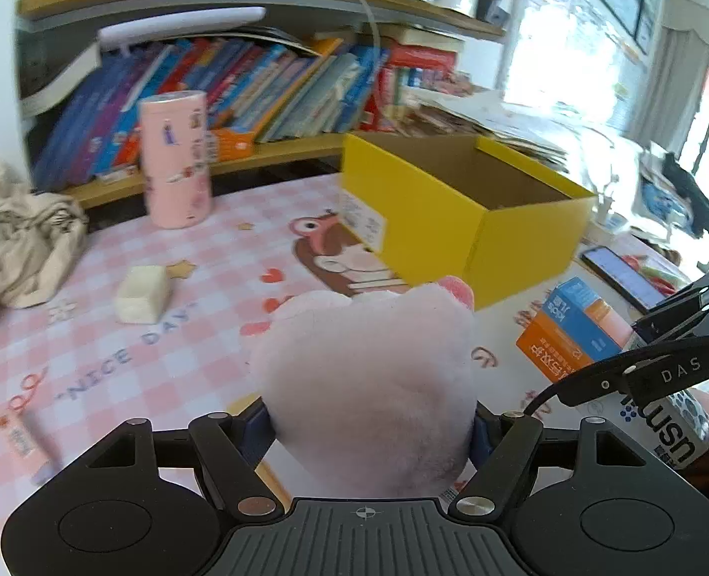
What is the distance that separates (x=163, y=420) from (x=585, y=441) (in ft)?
0.840

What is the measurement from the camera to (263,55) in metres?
0.506

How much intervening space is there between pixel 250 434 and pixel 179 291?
0.280 meters

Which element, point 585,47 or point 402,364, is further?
point 585,47

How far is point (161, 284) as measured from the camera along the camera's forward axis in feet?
1.018

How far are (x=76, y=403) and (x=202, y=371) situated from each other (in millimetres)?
113

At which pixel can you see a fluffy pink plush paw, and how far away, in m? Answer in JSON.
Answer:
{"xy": [371, 387], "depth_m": 0.105}

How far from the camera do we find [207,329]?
0.306 meters

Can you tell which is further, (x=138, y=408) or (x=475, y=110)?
(x=475, y=110)

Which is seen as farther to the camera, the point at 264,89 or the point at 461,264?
the point at 264,89

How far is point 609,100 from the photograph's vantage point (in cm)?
190.4

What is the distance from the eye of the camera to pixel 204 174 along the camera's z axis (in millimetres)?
424

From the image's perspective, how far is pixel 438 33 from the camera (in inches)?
26.48

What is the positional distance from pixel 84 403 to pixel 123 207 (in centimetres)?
34.3

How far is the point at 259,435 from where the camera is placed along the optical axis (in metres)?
0.110

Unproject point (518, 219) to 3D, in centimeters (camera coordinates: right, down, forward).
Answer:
(14.5, -6.2, 30.5)

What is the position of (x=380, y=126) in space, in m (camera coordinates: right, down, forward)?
(0.054, -0.348, 0.752)

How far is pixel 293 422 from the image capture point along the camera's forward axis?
0.114 m
